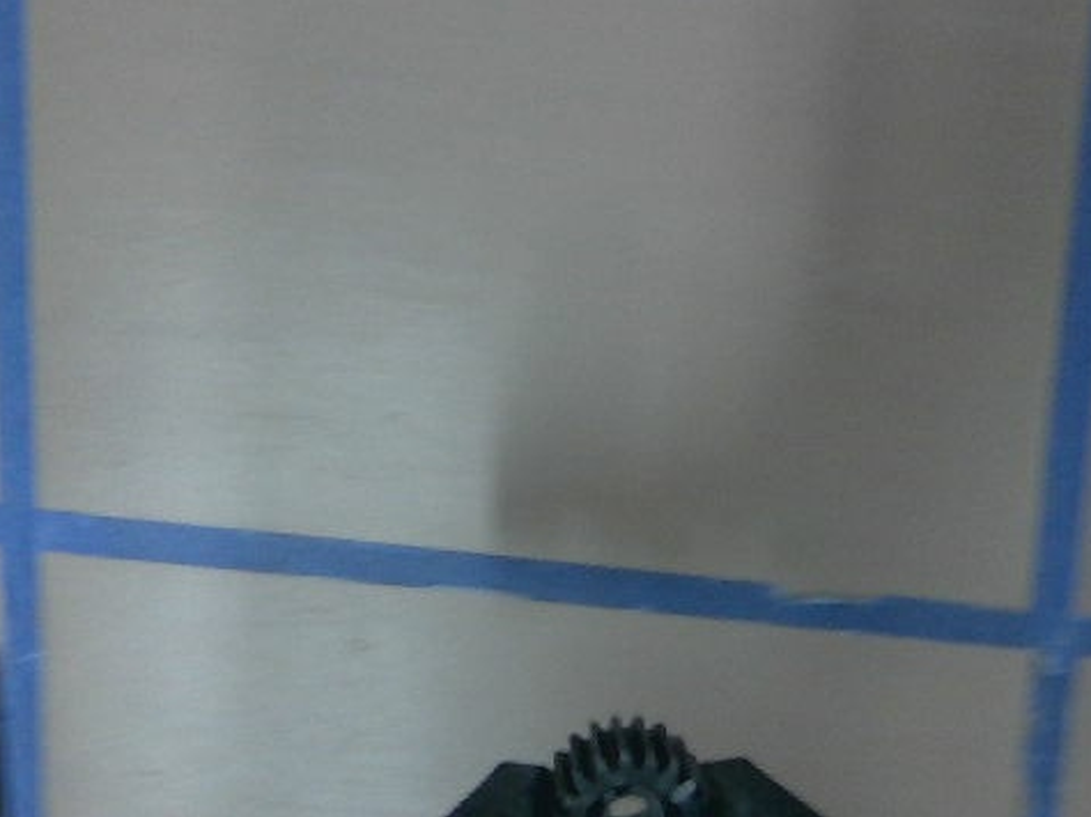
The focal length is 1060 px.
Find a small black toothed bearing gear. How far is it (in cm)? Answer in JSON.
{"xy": [630, 792], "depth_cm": 14.6}
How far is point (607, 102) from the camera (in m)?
0.22
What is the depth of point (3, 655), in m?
0.25
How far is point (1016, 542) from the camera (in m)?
0.23
